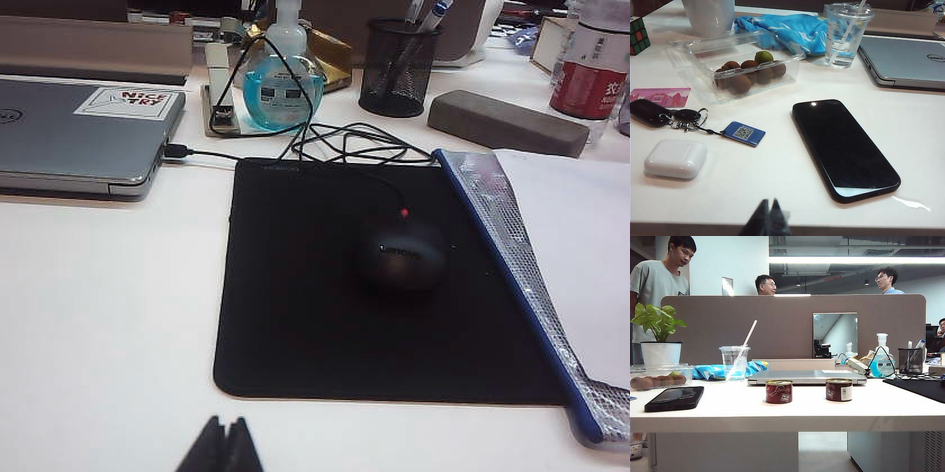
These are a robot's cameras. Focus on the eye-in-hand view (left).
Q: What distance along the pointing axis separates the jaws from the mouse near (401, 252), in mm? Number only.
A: 223
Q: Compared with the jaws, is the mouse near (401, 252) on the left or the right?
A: right
